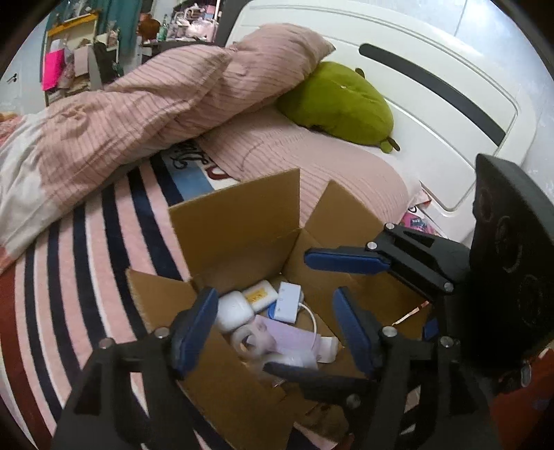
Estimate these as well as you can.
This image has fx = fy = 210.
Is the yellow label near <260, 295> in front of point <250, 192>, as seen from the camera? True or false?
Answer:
False
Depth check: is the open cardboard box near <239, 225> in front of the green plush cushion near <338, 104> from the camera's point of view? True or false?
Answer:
True
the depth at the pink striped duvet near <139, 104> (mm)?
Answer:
About 266 mm.
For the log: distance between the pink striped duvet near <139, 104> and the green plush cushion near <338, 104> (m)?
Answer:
That's roughly 0.44 m.
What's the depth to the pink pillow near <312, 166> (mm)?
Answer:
The pink pillow near <312, 166> sits about 381 mm away.
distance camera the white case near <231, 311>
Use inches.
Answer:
The white case near <231, 311> sits about 9 in away.
